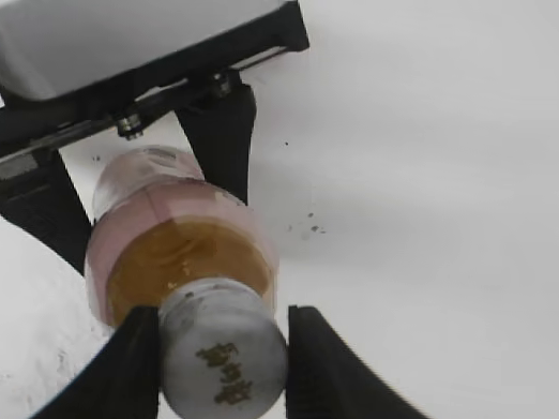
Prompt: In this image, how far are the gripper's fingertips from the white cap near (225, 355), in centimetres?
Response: 0.9 cm.

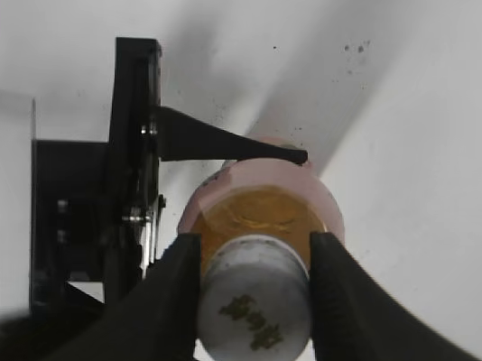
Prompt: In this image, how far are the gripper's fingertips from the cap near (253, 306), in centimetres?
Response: 1.6 cm.

